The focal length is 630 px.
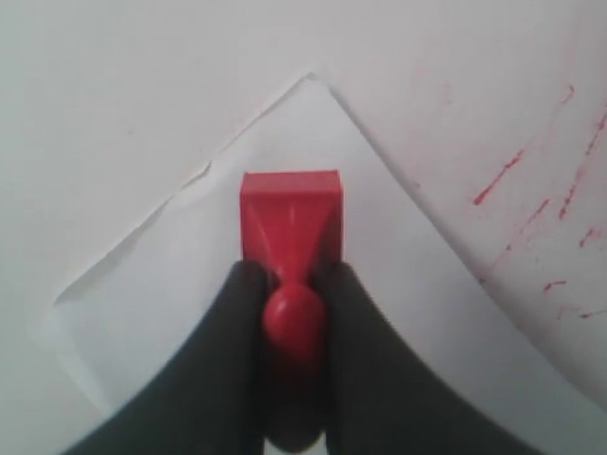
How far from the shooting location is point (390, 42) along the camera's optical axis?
169mm

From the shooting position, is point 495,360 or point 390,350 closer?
point 390,350

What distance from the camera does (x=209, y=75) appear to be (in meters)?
0.172

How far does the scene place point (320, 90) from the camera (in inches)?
6.76

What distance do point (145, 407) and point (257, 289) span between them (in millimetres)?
36

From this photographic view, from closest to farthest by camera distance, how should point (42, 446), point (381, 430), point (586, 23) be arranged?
point (381, 430)
point (586, 23)
point (42, 446)

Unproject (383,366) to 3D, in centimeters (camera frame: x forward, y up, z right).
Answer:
(8.4, -1.8, 1.0)

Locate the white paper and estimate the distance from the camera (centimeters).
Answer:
[187, 276], 18.3 centimeters

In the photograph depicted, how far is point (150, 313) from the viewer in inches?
7.27

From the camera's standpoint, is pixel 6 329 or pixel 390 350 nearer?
pixel 390 350

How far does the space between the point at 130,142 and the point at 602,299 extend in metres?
0.139

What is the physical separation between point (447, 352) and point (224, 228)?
0.238ft

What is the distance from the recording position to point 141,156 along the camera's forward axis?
17.7cm

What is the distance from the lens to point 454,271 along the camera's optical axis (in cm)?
18.0

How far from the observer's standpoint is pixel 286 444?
0.111 metres

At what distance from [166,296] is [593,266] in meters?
0.120

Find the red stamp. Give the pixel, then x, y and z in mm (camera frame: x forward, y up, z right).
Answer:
(290, 225), at (117, 0, -2)

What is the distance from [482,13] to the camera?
0.546ft

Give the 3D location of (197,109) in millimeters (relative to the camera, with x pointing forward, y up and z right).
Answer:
(174, 33, -30)
